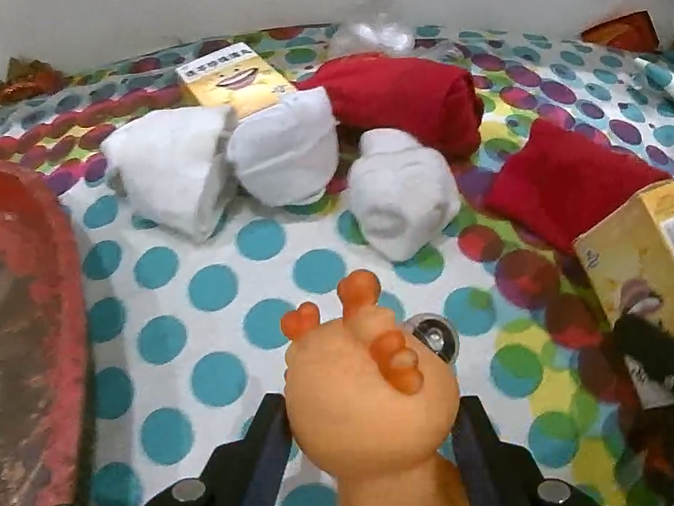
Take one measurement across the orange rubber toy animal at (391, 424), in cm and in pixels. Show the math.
True size ≈ 3.9 cm
Opposite edges: (294, 437), (455, 417)
Apparent size = √((455 - 294)² + (437 - 417)²) = 162 px
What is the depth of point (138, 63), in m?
0.304
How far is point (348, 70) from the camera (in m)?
0.232
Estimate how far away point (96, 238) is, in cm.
21.3
